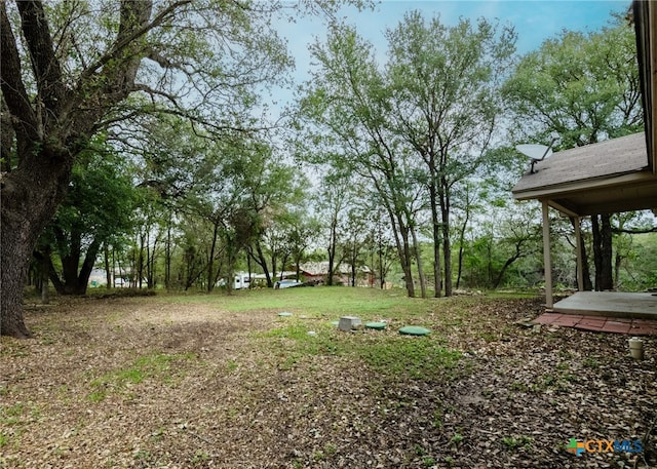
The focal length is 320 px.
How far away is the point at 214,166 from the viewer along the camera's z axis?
12.6 m

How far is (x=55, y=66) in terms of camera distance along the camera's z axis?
13.7 ft

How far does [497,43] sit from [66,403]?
1180 cm

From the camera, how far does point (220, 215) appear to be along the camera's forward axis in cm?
1365

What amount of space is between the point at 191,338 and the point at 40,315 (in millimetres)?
4179

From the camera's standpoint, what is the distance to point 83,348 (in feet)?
14.7

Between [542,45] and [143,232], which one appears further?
[143,232]

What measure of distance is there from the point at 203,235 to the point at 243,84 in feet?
39.2

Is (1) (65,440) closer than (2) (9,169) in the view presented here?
Yes

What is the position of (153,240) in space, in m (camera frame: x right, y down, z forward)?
(-10.26, 0.36, 18.56)

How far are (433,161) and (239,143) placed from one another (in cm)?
672

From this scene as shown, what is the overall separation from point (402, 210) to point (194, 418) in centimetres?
868

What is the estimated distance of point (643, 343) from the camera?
3412 millimetres

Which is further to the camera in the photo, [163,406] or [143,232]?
[143,232]

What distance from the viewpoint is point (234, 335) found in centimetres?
531

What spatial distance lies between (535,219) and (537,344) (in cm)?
1076

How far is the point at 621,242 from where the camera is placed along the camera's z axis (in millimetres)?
12281

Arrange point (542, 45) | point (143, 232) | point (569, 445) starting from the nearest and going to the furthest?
point (569, 445)
point (542, 45)
point (143, 232)

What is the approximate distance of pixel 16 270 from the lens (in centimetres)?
455

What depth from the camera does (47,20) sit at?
411 cm

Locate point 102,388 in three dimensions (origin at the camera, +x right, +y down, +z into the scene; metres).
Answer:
(-2.40, 1.63, 3.35)

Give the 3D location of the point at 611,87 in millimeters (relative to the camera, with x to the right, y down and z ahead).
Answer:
(7217, -3746, 8078)

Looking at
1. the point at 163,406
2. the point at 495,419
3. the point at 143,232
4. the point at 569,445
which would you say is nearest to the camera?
the point at 569,445
